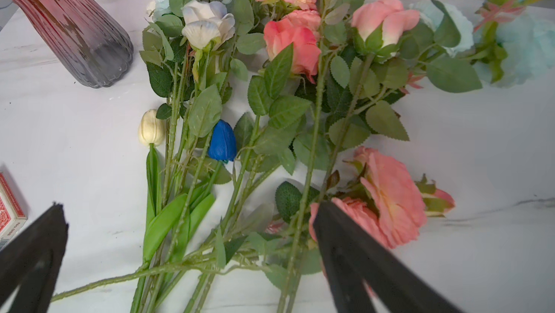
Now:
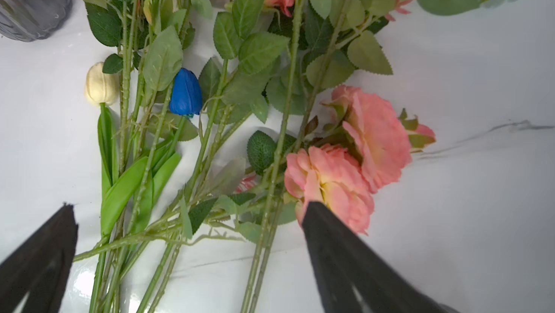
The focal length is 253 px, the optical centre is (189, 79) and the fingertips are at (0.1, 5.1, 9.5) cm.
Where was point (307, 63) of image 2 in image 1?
[330, 124]
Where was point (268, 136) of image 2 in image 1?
[295, 187]
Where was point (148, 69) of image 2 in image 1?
[192, 118]
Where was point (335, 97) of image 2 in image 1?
[355, 156]
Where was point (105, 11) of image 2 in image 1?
[161, 69]
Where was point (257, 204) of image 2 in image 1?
[284, 248]
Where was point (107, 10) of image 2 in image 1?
[163, 68]
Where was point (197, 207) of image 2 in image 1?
[229, 243]
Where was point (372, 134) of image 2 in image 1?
[387, 191]
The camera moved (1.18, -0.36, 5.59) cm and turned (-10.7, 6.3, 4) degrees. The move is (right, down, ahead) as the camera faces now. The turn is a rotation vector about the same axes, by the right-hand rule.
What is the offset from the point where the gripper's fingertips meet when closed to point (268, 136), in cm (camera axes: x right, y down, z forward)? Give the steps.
Match in image 1: (295, 187)
Lens distortion: small, but non-square pixels can throw off triangulation
Depth ≈ 24.3 cm
Right of the camera ≈ 7.7 cm
Down from the camera ≈ 5.1 cm
Offset = (right, down, depth) - fingertips = (7.7, 5.1, 24.3) - (0.1, 5.1, 9.5) = (7.6, 0.0, 14.8) cm
If I closed now, would that point be between the fingertips? no
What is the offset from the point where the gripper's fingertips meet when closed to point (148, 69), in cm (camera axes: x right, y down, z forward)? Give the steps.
Match in image 1: (192, 118)
Lens distortion: small
Without the rotation = (192, 118) rotated by (10.7, -6.3, -4) degrees = (165, 71)
Shift in x = 165 - 148 = 17 px
Pixels from centre = 165 - 189 = -24 px
Depth = (focal length · move right - pixels from centre · move ahead) / shift = (253 · 1.18 - (-24) · 5.59) / 17 = (298.54 - (-134.16)) / 17 = 432.7 / 17 = 25.5 cm
Right of the camera = (x - centre x) · depth / focal length = (148 - 189) · 25.5 / 253 = -4.1 cm
Down from the camera = (y - centre y) · depth / focal length = (69 - 79) · 25.5 / 253 = -1.0 cm
Offset = (right, down, depth) - fingertips = (-4.1, -1.0, 25.5) - (0.1, 5.1, 9.5) = (-4.2, -6.1, 16.0) cm
If I closed now, would that point be between the fingertips? no
